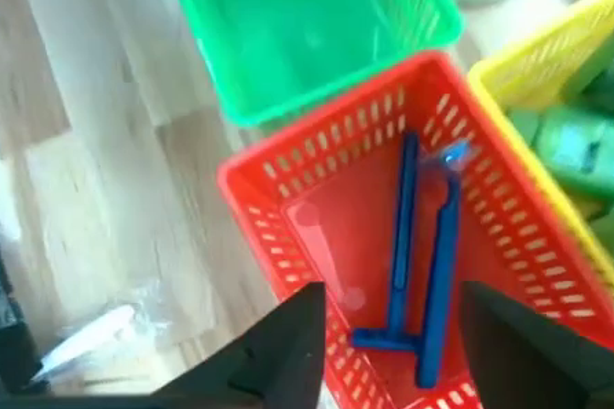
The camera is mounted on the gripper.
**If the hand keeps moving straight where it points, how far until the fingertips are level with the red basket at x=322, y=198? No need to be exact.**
134 millimetres

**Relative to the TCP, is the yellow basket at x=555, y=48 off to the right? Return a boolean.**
true

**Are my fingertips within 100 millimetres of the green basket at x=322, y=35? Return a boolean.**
false

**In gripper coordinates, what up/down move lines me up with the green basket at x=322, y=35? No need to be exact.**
up 65 millimetres

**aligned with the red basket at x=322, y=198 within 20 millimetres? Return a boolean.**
false

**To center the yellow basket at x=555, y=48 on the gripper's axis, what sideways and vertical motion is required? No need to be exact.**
right 85 millimetres and up 58 millimetres

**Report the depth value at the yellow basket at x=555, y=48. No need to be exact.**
214 millimetres

